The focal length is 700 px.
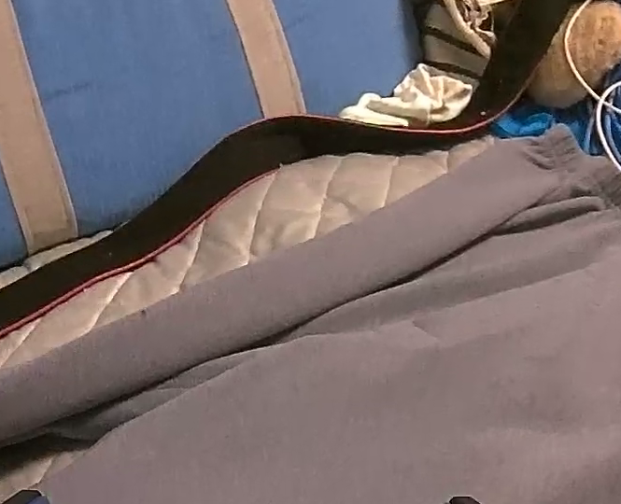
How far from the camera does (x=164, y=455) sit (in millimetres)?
262

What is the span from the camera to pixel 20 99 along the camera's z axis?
48.5 cm

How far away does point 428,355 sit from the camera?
12.66 inches

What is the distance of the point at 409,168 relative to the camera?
0.550 metres

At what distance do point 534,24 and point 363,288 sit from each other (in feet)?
1.245

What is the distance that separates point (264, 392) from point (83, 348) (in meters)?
0.084

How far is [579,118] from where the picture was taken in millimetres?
594

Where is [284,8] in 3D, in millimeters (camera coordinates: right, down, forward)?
(-20, -217, 587)

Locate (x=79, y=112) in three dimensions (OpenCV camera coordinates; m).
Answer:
(-0.176, -0.112, 0.508)

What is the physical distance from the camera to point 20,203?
1.620 ft

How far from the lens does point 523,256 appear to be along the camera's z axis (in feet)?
1.307

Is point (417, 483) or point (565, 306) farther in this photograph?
point (565, 306)

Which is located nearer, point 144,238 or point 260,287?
point 260,287

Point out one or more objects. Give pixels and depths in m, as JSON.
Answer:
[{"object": "blue striped cushions", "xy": [62, 50], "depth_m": 0.498}, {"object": "black strap", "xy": [174, 218], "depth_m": 0.506}]

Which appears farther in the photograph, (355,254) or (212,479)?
(355,254)

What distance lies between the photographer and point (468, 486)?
0.242 m

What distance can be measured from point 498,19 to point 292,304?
0.424 m

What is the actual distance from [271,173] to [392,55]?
20.1 centimetres
